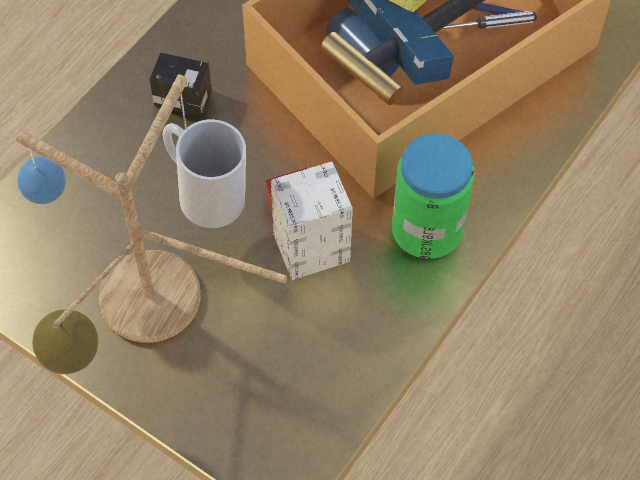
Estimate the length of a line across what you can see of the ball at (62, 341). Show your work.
Physical size ≈ 6.6 cm
Edge pixels: (32, 341), (98, 341)
Apparent size = 98 - 32 = 66 px
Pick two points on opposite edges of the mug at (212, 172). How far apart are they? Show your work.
Physical size ≈ 7.4 cm
Edge pixels: (178, 177), (245, 169)
Apparent size = sqrt((245 - 178)^2 + (177 - 169)^2) = 67 px
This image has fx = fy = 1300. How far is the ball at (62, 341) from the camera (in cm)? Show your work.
Distance from the camera = focal length * physical size / apparent size = 1300 * 6.6 / 66 = 130.0 cm
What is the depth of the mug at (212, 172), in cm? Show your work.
Distance from the camera = focal length * physical size / apparent size = 1300 * 7.4 / 67 = 143.6 cm
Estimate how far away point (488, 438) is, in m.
2.289
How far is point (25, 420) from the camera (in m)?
2.303
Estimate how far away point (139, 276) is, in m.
1.521
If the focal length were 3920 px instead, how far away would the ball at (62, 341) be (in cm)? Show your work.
Distance from the camera = focal length * physical size / apparent size = 3920 * 6.6 / 66 = 392.0 cm
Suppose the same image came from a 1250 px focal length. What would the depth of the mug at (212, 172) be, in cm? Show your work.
Distance from the camera = focal length * physical size / apparent size = 1250 * 7.4 / 67 = 138.1 cm
